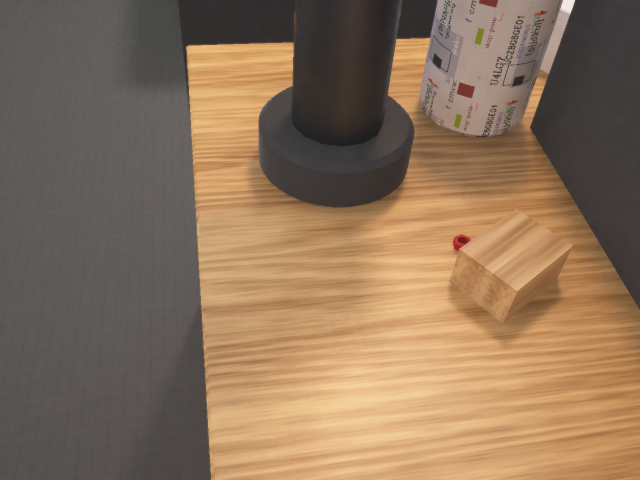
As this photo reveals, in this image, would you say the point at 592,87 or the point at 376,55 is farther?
the point at 592,87

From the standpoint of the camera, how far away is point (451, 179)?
428 mm

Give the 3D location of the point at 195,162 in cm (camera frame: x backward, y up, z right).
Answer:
(-42.5, 5.2, -8.3)

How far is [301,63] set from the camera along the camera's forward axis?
14.33 inches

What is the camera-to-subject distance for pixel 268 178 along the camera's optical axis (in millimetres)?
410

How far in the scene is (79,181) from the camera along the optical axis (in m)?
1.366

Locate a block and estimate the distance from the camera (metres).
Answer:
[509,264], 0.338 metres

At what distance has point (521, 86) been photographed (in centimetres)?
43.3

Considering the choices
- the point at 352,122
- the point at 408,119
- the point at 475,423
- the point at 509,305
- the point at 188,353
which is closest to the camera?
the point at 475,423

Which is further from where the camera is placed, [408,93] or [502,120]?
[408,93]

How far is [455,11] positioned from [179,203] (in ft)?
3.302

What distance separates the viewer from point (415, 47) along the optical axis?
1.809 ft

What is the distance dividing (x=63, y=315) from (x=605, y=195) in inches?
38.36

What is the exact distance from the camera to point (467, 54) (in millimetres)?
417

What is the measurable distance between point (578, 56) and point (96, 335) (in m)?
0.922

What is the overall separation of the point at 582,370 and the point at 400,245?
0.120 metres

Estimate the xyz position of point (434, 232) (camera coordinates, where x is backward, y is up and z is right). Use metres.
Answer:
(-0.391, 0.005, 0.070)

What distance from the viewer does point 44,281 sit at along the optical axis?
1.169 meters
